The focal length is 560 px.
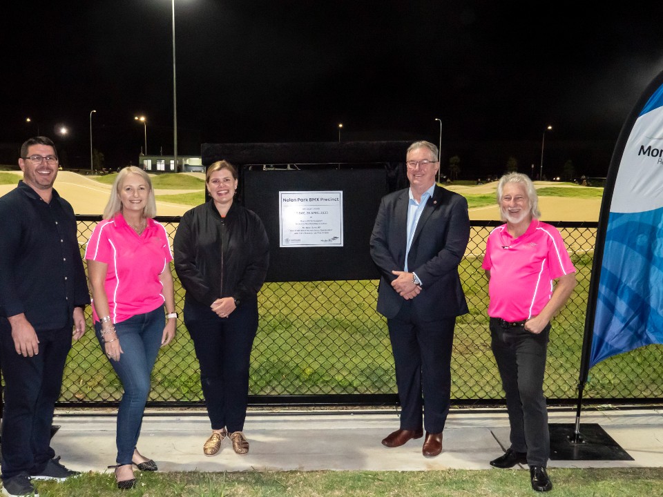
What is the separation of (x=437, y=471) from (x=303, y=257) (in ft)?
5.68

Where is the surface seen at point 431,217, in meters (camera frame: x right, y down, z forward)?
(0.64, -0.20, 3.60)

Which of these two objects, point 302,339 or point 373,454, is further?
point 302,339

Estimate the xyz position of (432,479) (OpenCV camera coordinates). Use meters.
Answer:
(0.60, 1.36, 3.32)

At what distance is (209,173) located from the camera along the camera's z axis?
3.49 metres

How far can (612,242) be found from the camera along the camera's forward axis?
3.61m

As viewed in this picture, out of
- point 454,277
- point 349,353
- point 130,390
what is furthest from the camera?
point 349,353

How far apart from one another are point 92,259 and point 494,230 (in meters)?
2.28

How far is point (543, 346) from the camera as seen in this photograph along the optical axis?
3.24m

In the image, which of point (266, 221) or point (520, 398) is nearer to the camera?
point (520, 398)

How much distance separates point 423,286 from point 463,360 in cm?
262

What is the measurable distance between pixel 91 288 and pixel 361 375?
2891 millimetres

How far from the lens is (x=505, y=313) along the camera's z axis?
3250 millimetres

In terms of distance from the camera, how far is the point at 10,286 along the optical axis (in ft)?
9.24

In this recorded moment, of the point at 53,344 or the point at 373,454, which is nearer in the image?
the point at 53,344

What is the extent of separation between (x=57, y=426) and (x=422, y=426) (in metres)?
2.61

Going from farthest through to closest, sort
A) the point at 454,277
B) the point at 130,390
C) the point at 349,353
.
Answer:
the point at 349,353, the point at 454,277, the point at 130,390

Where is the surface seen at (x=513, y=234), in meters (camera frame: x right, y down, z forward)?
(1.06, -0.08, 3.29)

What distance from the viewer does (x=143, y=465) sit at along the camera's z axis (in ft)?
11.1

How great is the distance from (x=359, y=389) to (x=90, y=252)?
9.28 ft

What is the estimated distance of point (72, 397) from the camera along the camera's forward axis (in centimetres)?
456

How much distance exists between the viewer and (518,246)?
127 inches

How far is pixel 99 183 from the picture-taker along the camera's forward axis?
14827 mm
